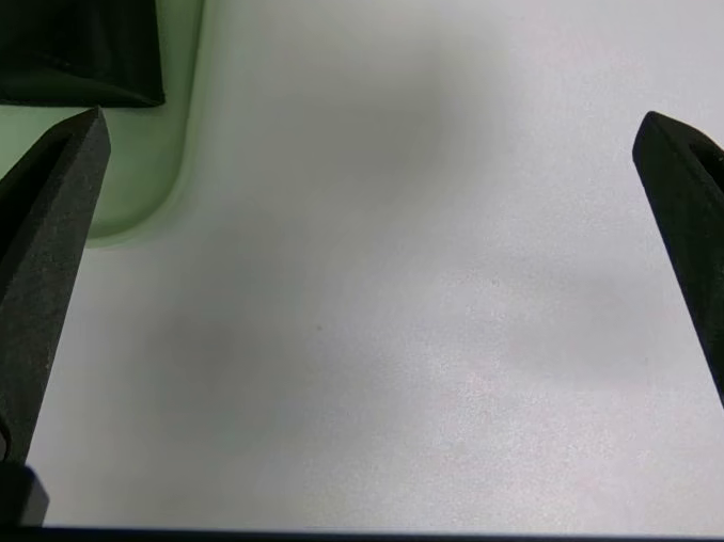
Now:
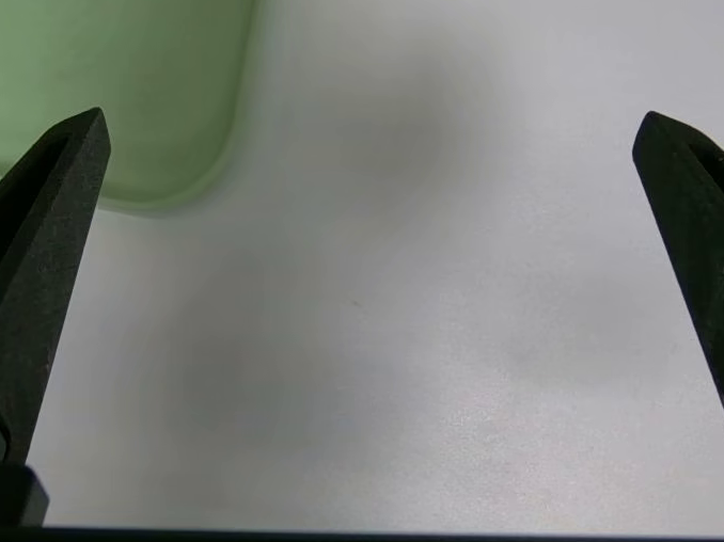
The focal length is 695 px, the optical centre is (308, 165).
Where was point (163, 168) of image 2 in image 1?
[131, 197]
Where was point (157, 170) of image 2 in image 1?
[125, 200]
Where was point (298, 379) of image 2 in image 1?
[283, 397]
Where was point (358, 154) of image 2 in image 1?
[324, 167]
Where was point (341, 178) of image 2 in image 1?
[309, 193]
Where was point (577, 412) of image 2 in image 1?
[563, 408]
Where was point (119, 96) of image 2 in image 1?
hidden
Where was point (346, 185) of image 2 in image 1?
[315, 199]
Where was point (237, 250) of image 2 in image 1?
[212, 273]
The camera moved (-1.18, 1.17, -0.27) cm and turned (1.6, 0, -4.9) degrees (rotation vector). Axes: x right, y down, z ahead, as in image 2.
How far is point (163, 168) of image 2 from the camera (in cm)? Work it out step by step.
Match in image 1: (131, 197)
Lens distortion: small
Without the rotation = (131, 197) rotated by (-1.6, 0, 4.9) degrees = (128, 201)
Shift in x = 128 - 163 = -35 px
Pixels from centre = 128 - 308 = -180 px
Depth = (focal length × move right - pixels from centre × move ahead) / shift = (695 × (-1.18) - (-180) × (-0.27)) / (-35) = (-820.1 - 48.6) / (-35) = -868.7 / (-35) = 24.8 cm
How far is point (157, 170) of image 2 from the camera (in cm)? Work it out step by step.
Match in image 1: (125, 200)
Lens distortion: small
Without the rotation = (125, 200) rotated by (-1.6, 0, 4.9) degrees = (122, 204)
Shift in x = 122 - 157 = -35 px
Pixels from centre = 122 - 308 = -186 px
Depth = (focal length × move right - pixels from centre × move ahead) / shift = (695 × (-1.18) - (-186) × (-0.27)) / (-35) = (-820.1 - 50.22) / (-35) = -870.32 / (-35) = 24.9 cm
